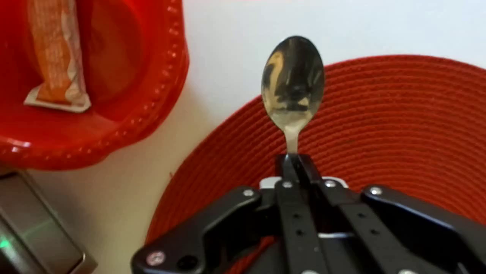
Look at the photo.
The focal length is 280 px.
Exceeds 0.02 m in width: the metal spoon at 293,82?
yes

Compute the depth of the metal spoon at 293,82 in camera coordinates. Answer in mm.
The metal spoon at 293,82 sits about 156 mm away.

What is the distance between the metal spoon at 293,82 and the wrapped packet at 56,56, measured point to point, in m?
About 0.145 m apart.

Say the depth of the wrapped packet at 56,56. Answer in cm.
It's roughly 17.2 cm from the lens.

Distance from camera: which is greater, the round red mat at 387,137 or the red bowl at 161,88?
The round red mat is the farther one.

